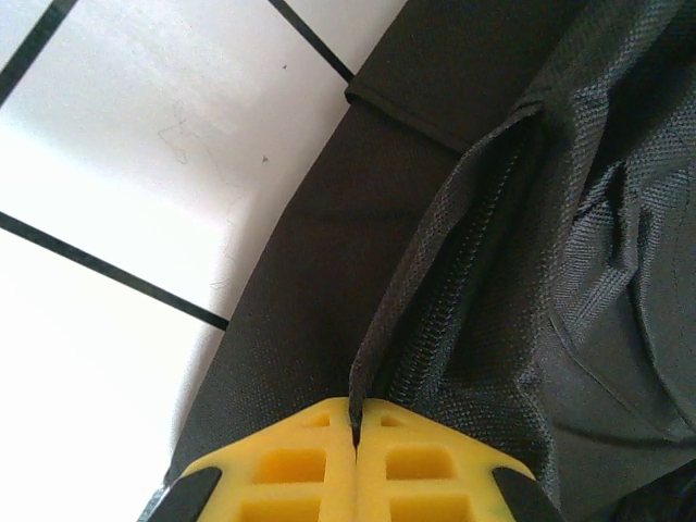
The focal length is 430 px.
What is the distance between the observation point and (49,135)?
115mm

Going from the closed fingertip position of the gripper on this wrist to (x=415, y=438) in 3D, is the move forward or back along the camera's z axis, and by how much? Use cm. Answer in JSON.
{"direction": "back", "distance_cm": 2.1}

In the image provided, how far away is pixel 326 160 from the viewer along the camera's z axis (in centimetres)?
14.9

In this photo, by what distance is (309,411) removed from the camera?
8.3 cm

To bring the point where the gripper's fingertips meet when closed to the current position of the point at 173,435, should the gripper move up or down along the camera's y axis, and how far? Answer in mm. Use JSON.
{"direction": "down", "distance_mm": 27}

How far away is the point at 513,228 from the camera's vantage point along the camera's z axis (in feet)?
0.322

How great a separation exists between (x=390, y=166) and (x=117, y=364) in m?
0.109

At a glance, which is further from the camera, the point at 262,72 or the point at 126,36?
the point at 262,72

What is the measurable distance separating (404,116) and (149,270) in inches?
3.76

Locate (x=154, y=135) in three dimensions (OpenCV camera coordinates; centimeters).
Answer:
(-5.7, -3.8, 12.8)

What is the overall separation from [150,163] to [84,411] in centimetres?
8.1

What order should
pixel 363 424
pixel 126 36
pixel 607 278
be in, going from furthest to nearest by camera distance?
pixel 607 278, pixel 126 36, pixel 363 424

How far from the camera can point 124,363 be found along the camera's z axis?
138 millimetres

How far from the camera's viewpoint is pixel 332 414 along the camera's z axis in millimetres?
82

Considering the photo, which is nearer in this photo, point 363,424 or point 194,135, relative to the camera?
point 363,424

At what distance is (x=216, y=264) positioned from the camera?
0.482 ft

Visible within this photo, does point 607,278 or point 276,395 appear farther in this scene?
point 607,278

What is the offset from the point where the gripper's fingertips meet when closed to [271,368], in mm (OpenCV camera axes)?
(-24, -3, 36)

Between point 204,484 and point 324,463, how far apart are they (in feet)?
0.059

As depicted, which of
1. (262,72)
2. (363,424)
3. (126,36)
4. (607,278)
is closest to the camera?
(363,424)

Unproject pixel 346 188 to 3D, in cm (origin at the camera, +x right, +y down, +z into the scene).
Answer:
(0.0, -2.5, 14.5)

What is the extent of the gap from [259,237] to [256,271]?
0.015 metres

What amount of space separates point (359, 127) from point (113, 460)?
140 millimetres

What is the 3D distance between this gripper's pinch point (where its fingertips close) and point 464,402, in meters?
0.026

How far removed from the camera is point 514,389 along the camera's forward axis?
0.299 ft

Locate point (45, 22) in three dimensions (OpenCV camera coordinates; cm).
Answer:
(-7.7, -6.2, 10.9)

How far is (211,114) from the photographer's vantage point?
0.135 meters
